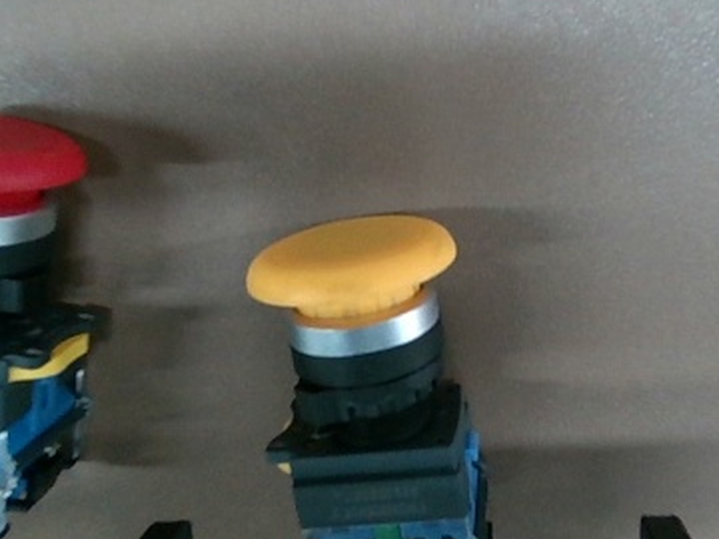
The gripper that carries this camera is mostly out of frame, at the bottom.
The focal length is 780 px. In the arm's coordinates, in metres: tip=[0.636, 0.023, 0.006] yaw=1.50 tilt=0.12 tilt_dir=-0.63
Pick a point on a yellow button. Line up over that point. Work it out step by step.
Yellow button: pixel (368, 410)
Going straight down, the gripper lands at: (417, 533)
Error right in the picture ≈ -0.006 m
Error up in the picture ≈ 0.035 m
Picture right, in the arm's axes = (cos(yaw), sin(yaw)) = (cos(1.50), sin(1.50)) = (0.071, 0.997)
Picture up, in the arm's axes = (-sin(yaw), cos(yaw)) = (-0.997, 0.071)
Move = error right × picture right + error up × picture up = -0.006 × (0.071, 0.997) + 0.035 × (-0.997, 0.071) = (-0.035, -0.003) m
New position = tip + move = (0.636, 0.023) + (-0.035, -0.003) = (0.601, 0.020) m
Length of the move = √((-0.035)² + (-0.003)²) = 0.035 m
Lined up before moving (within 0.02 m)? 0.035 ≥ 0.02, so no
